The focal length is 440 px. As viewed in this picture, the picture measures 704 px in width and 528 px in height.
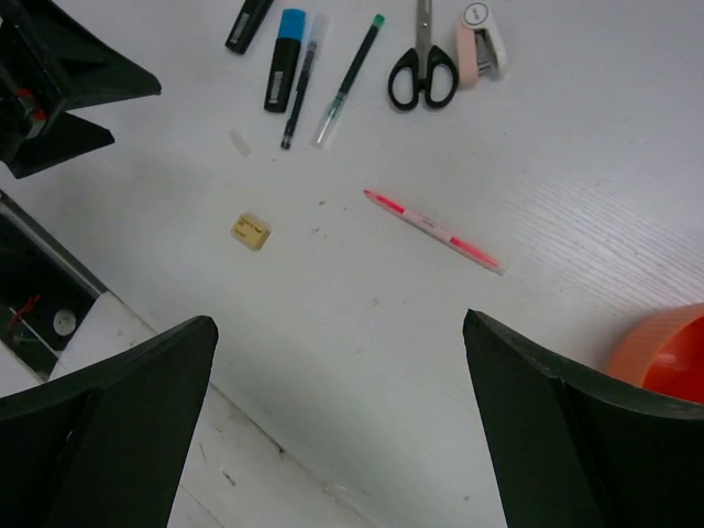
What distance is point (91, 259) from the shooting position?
478mm

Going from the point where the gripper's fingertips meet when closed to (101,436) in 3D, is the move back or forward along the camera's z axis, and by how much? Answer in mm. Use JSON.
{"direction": "back", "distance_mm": 65}

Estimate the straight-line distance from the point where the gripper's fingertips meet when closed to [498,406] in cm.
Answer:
5.8

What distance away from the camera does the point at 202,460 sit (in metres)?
0.41

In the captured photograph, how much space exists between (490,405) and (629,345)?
0.23m

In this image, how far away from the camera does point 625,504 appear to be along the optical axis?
65 millimetres

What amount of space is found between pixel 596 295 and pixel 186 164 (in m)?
0.41

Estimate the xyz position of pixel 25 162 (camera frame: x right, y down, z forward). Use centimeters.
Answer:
(-24.8, -7.9, 32.5)

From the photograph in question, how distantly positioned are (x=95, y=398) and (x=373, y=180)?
34.8 centimetres

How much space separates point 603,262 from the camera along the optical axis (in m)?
0.35

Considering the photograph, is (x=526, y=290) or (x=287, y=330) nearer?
(x=526, y=290)

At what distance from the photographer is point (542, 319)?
0.35m

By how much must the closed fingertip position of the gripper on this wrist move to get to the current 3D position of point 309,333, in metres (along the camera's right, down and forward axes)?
(-0.036, 0.043, 0.255)

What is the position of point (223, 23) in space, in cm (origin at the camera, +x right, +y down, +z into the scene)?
(-14.3, -26.6, 47.1)

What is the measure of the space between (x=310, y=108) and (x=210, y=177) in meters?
0.13

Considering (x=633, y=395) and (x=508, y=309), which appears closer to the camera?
(x=633, y=395)

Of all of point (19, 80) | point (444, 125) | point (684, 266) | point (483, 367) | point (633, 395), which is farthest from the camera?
point (444, 125)

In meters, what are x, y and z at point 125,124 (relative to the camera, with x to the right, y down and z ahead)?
(-0.259, -0.161, 0.489)

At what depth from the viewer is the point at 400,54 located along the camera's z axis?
415 millimetres

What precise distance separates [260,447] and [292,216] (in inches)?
8.65

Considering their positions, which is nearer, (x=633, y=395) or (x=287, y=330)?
(x=633, y=395)

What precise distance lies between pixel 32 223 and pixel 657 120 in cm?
65.0

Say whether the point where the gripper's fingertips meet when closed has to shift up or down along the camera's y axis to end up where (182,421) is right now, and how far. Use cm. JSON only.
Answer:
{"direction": "down", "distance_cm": 2.4}

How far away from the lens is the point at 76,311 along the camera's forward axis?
0.47 meters

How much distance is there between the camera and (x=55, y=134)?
1.122 ft

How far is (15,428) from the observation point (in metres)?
0.06

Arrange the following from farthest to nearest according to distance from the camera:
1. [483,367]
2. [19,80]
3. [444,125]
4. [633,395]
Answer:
[444,125] → [19,80] → [483,367] → [633,395]
